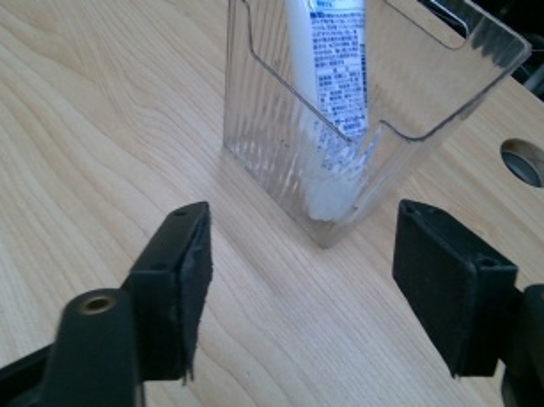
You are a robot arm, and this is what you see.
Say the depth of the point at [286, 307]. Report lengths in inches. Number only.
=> 8.1
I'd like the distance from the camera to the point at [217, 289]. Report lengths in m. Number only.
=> 0.204
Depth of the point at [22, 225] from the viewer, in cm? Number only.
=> 20.1
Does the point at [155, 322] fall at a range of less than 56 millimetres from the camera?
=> no
